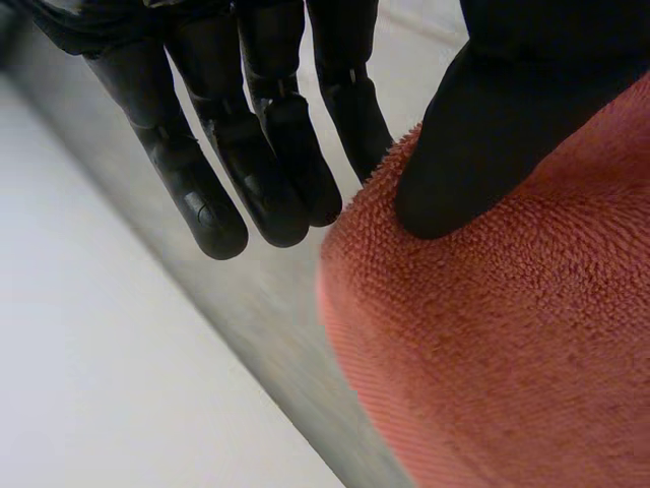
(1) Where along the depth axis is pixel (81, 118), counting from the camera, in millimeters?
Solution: 871 millimeters
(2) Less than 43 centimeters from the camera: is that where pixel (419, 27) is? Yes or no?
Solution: no
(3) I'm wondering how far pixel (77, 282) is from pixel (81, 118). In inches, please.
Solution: 17.4 inches
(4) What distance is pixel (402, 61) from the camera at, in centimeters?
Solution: 59.2 centimeters
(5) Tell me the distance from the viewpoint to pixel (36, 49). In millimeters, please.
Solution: 1003 millimeters
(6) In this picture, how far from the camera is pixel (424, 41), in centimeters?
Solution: 58.3 centimeters
